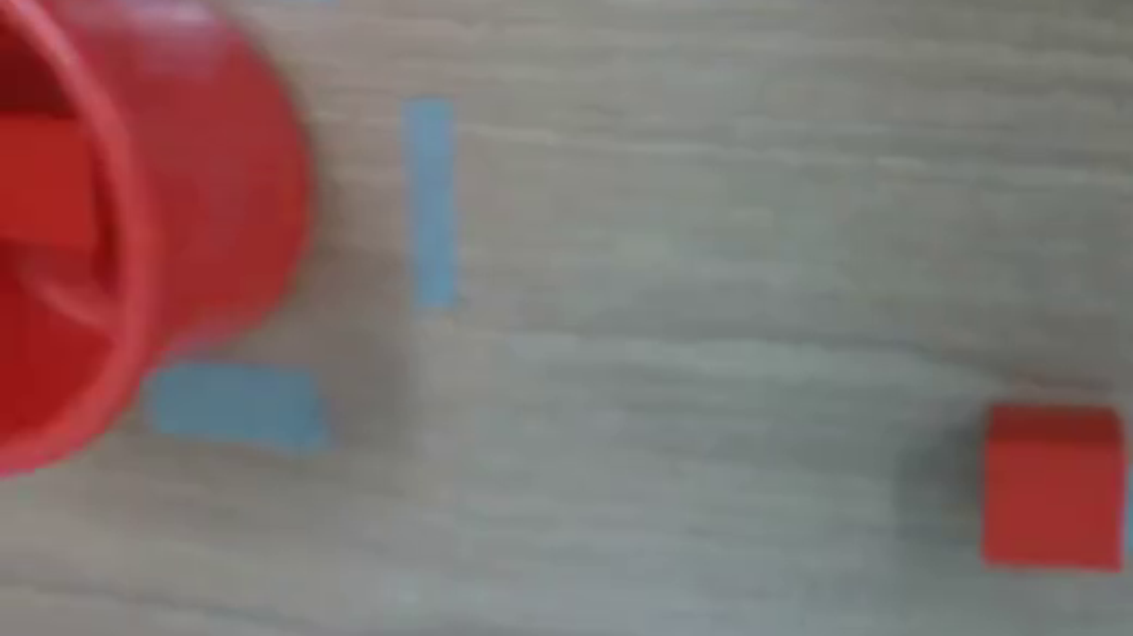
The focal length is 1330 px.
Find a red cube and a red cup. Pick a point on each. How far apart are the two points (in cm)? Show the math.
Red cube: pixel (1057, 458), depth ~ 24.5 cm
Red cup: pixel (186, 118), depth ~ 23.6 cm
Offset in the image plane ~ 16.7 cm
Depth offset = 24.5 - 23.6 = 0.9 cm
Distance = sqrt(offset in the image plane**2 + depth offset**2) = sqrt(16.7**2 + 0.9**2) = 16.7 cm
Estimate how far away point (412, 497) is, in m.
0.308
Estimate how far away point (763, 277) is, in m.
0.272
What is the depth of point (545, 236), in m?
0.279
